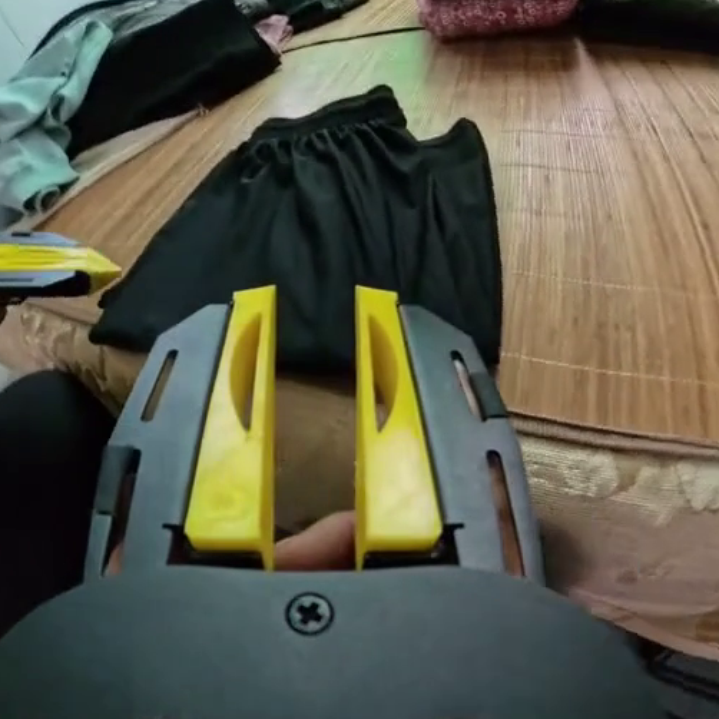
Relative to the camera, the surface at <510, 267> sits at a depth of 34.9 cm.
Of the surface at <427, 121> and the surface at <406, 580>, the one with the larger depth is the surface at <427, 121>.
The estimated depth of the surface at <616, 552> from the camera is 24.3 cm.
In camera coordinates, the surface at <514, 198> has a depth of 39.6 cm.
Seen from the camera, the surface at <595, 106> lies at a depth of 46.6 cm.
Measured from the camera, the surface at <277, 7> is 92.8 cm away.
